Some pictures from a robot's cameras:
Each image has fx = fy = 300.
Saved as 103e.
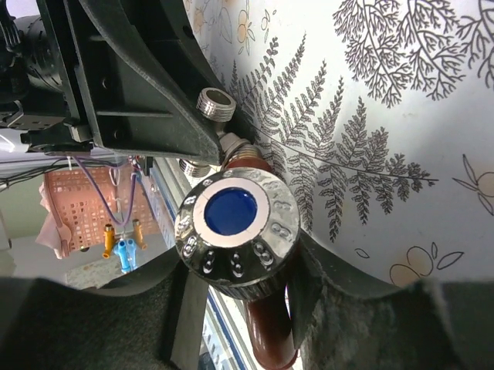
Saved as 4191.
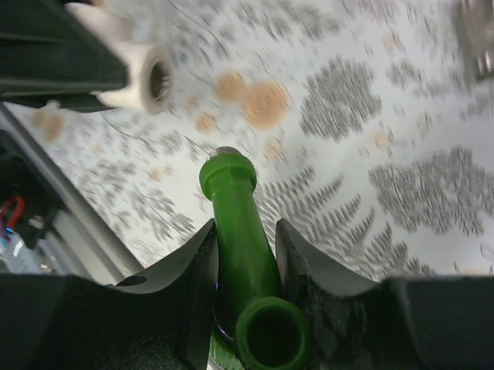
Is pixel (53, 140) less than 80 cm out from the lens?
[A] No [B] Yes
B
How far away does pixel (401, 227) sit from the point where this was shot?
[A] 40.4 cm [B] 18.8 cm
B
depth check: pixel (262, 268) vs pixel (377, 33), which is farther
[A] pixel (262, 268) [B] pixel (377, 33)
B
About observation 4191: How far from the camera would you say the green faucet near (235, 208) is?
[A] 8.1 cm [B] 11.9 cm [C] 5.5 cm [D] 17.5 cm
B
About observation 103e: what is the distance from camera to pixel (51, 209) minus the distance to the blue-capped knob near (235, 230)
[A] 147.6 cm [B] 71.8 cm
B
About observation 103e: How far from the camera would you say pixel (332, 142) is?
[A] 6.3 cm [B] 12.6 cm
B
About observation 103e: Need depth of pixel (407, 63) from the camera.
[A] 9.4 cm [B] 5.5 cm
A
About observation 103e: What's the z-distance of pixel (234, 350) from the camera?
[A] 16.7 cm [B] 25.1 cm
B
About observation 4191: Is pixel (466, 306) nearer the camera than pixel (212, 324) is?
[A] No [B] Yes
B
